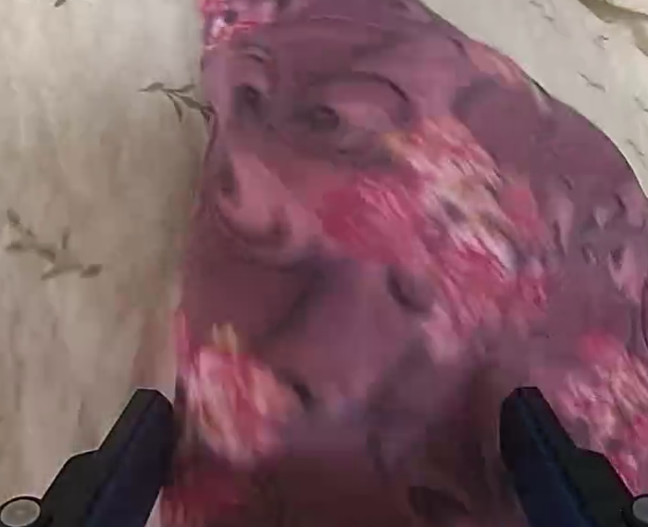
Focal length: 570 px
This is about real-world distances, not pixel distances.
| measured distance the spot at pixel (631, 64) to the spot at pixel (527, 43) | 0.124 meters. |
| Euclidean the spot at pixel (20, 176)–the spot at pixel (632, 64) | 0.371 meters. |
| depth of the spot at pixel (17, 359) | 0.119 meters. |
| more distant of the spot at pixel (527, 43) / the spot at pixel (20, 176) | The spot at pixel (527, 43). |
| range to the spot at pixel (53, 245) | 0.128 meters. |
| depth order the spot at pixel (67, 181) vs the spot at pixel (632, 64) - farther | The spot at pixel (632, 64). |
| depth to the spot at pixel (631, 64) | 0.333 meters. |
